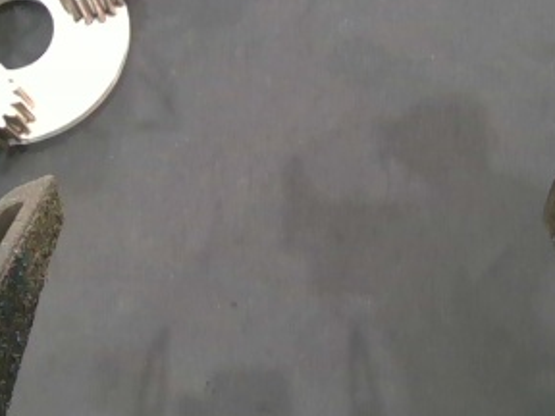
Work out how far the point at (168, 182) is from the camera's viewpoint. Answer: About 358 millimeters.
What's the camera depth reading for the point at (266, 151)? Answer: About 364 millimeters.
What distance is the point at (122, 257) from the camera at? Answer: About 348 millimeters.
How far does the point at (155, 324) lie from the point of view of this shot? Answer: About 340 millimeters.
